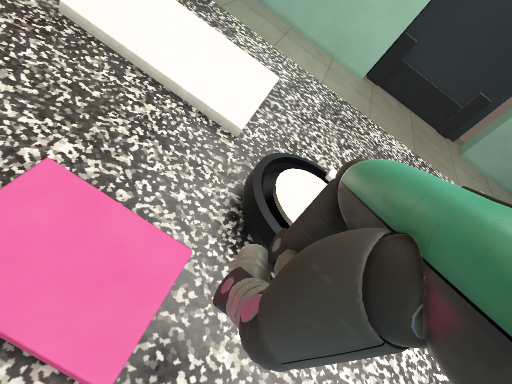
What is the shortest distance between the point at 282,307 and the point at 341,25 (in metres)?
3.531

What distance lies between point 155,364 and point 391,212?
0.187 m

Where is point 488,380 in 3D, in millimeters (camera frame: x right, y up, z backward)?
(43, -35, -64)

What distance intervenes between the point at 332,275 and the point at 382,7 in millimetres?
3498

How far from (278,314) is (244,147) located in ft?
1.010

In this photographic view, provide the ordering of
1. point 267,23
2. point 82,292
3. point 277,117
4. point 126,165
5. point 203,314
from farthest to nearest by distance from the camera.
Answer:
1. point 267,23
2. point 277,117
3. point 126,165
4. point 203,314
5. point 82,292

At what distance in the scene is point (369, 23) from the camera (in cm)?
310.2

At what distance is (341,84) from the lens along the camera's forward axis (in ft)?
10.021

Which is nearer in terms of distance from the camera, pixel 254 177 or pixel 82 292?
pixel 82 292

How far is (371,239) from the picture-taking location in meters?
0.098

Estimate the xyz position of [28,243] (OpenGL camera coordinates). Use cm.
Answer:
(-14.1, -3.2, -21.4)

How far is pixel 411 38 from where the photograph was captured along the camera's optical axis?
3222 millimetres

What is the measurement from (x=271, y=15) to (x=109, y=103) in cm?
328.0

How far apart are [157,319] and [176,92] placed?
0.847 feet

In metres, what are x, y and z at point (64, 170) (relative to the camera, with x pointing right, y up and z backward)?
(-0.142, 0.016, -0.257)

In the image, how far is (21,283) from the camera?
0.655 ft

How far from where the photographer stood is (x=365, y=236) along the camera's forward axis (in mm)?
100

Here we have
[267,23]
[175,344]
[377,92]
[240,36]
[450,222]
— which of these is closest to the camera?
[450,222]

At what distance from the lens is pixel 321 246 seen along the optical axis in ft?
0.354

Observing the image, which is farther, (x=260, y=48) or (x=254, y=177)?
(x=260, y=48)

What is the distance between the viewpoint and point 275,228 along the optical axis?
0.972 feet

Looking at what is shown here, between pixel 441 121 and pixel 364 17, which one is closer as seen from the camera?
pixel 364 17

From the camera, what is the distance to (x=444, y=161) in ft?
10.548
